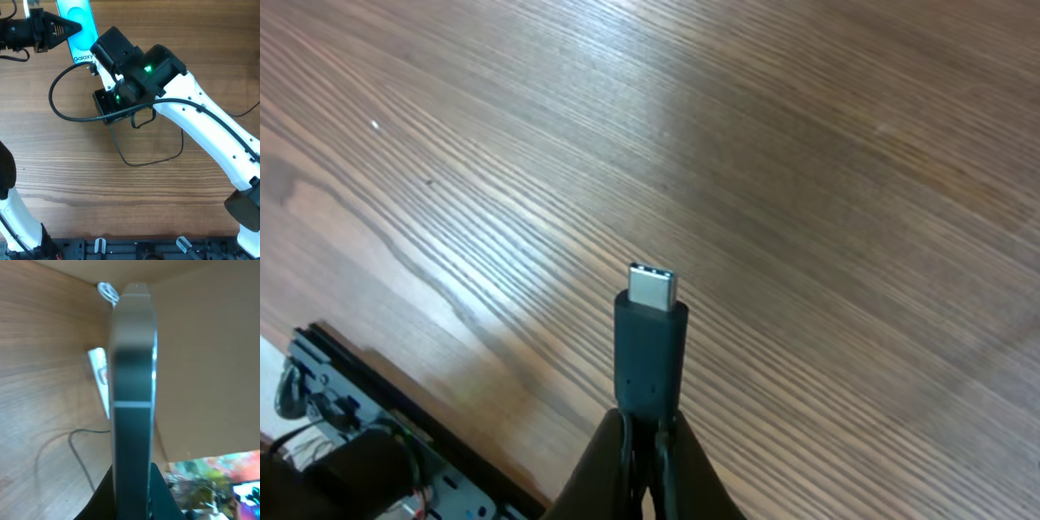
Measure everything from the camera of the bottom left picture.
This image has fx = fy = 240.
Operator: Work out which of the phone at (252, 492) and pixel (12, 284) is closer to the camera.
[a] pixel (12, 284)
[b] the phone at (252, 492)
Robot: a
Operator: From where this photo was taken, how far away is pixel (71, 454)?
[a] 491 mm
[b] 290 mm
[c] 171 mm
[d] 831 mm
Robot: a
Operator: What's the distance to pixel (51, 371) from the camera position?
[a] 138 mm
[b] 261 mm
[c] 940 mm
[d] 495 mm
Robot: d
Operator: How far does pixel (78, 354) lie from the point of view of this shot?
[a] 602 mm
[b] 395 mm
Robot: a
